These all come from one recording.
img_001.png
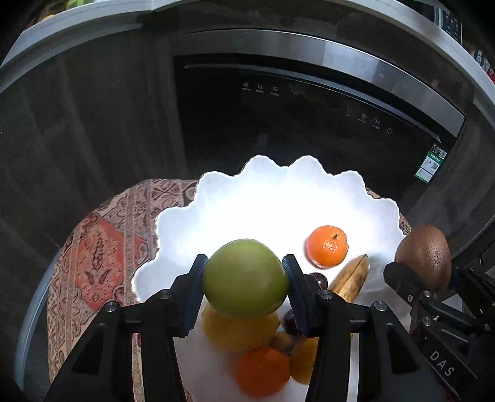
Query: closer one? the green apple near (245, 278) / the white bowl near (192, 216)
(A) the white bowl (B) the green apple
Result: B
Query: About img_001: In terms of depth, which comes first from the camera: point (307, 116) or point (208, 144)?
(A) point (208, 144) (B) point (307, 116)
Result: B
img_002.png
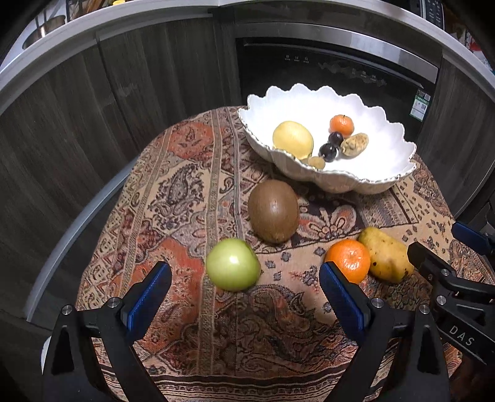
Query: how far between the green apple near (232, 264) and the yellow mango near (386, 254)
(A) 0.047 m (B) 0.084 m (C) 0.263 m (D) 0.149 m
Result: D
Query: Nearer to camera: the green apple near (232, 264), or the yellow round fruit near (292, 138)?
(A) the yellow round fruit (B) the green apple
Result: B
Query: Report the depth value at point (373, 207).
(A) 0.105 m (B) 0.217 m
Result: B
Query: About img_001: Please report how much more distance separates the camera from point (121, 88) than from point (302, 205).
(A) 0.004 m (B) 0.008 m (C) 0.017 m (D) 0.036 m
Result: D
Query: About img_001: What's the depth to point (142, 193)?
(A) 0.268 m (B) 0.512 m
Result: A
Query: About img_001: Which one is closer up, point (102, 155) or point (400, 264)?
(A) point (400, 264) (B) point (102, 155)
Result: A
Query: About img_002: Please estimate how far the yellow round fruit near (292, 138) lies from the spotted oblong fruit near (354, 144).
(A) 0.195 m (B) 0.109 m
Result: B
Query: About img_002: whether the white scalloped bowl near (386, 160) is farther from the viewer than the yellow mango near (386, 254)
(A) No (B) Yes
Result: B
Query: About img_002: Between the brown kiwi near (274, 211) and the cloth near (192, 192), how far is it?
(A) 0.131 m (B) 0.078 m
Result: A
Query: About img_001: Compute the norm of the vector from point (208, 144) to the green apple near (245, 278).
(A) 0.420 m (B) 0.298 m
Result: A
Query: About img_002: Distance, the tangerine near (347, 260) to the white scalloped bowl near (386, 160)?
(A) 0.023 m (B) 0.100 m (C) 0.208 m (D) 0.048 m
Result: C
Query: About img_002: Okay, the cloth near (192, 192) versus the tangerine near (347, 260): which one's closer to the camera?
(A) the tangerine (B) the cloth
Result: A
